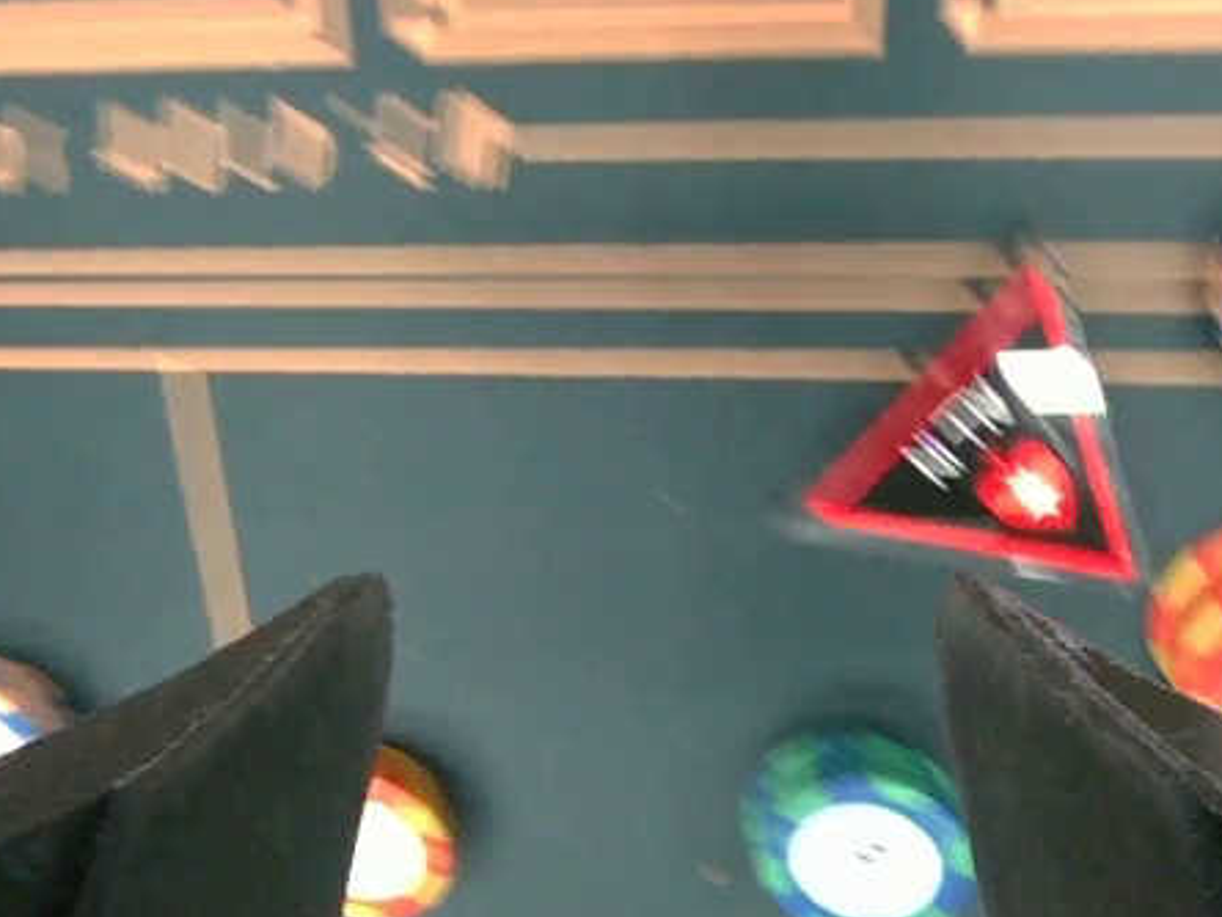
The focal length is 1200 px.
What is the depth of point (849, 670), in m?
0.240
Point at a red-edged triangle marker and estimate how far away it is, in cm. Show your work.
Position in the image: (975, 475)
Edge pixels: (914, 383), (1124, 582)
Apparent size = √((1124 - 914)² + (582 - 383)²) = 289 px
Physical size ≈ 5.4 cm
Depth = focal length × physical size / apparent size = 1200 × 5.4 / 289 = 22.4 cm
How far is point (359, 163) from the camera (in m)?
0.213
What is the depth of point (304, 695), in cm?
11.4
